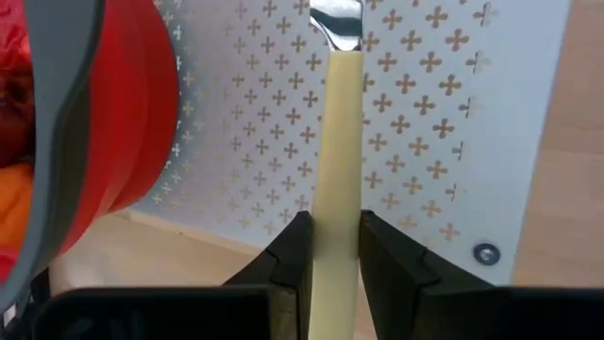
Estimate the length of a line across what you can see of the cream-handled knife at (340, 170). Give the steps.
Actual size ≈ 1.5 cm
Endpoints: (317, 170), (360, 170)
Size in pixels = 360 − 317 = 43 px
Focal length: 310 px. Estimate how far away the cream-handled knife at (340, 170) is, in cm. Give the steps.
Distance = focal length × actual size ÷ size in pixels = 310 × 1.5 ÷ 43 = 10.8 cm
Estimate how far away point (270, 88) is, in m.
0.145
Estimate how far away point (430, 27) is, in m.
0.113
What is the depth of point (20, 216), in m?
0.137
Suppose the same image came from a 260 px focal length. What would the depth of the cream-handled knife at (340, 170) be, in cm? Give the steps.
Distance = focal length × actual size ÷ size in pixels = 260 × 1.5 ÷ 43 = 9.1 cm
